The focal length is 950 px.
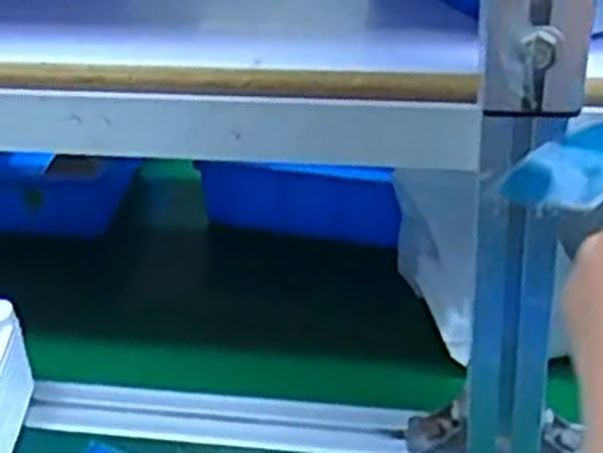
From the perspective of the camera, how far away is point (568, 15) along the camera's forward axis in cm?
37.4

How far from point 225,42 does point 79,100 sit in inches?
6.29

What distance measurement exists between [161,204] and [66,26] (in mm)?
183

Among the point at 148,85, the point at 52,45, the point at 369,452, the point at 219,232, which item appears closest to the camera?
the point at 148,85

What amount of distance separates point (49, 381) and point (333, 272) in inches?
9.69

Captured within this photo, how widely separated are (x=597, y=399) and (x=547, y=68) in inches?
5.92

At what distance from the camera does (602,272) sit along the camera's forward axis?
0.979 ft

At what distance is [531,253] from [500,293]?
1.26 inches

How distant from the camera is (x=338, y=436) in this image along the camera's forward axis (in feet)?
1.95

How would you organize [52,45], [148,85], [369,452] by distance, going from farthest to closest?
[52,45] → [369,452] → [148,85]

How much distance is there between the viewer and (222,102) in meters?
0.50

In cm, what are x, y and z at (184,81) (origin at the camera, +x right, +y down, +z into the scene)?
(-6.2, -7.7, 50.0)

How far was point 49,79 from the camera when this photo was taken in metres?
0.51

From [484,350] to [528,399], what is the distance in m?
0.04

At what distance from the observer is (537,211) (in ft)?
1.52

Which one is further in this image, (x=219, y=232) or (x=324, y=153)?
(x=219, y=232)

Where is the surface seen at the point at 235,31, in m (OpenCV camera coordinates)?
(-0.045, -0.133, 0.644)

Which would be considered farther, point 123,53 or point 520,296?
point 123,53

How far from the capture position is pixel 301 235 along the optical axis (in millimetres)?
760

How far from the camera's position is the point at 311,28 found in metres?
0.62

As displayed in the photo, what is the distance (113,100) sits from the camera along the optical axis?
1.671 ft

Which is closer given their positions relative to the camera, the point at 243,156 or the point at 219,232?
the point at 243,156

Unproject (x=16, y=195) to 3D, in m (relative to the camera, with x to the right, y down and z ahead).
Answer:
(-0.224, -0.024, 0.740)
